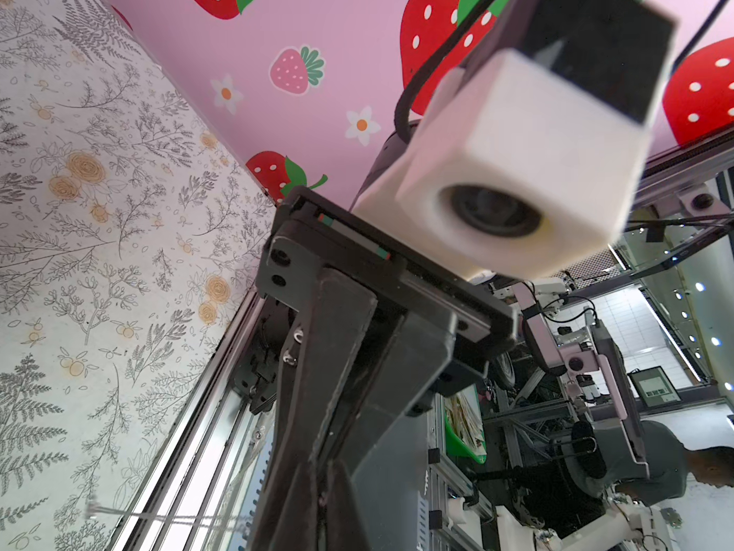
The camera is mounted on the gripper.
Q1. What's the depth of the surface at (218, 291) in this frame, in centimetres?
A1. About 46.8 centimetres

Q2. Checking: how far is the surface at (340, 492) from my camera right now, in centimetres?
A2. About 7.9 centimetres

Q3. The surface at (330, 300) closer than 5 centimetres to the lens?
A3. No

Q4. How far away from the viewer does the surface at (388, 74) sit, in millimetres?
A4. About 577 millimetres

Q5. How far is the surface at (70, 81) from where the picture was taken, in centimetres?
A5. About 40.1 centimetres

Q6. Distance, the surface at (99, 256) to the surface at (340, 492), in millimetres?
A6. About 401 millimetres

